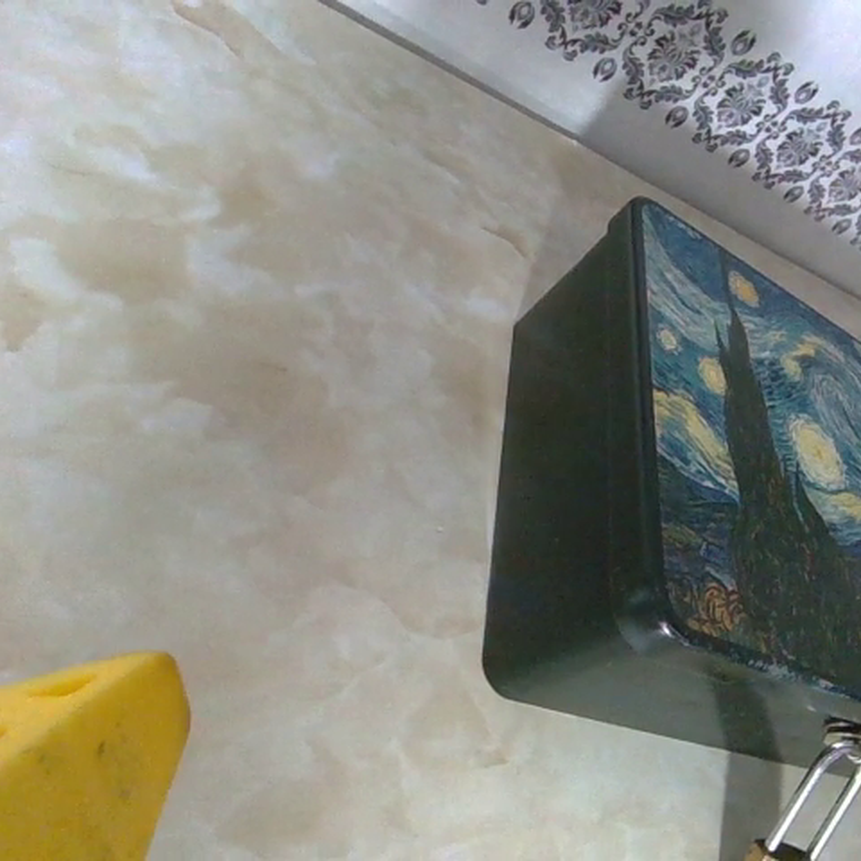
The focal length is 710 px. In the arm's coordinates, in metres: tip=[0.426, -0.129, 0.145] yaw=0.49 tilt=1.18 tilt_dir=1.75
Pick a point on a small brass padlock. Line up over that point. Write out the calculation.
Small brass padlock: pixel (847, 739)
Going straight down, the gripper lands at: (232, 807)
Error right in the image ≈ 0.182 m
Error up in the image ≈ 0.029 m
Image right, in the arm's axes = (cos(yaw), sin(yaw)) = (cos(0.49), sin(0.49)) = (0.882, 0.471)
Image up, in the arm's axes = (-sin(yaw), cos(yaw)) = (-0.471, 0.882)
Move = error right × image right + error up × image up = 0.182 × (0.882, 0.471) + 0.029 × (-0.471, 0.882) = (0.147, 0.111) m
Goal = tip + move = (0.426, -0.129) + (0.147, 0.111) = (0.573, -0.018) m
Length of the move = √(0.147² + 0.111²) = 0.184 m
Already lined up (within 0.02 m)? 0.184 ≥ 0.02, so no
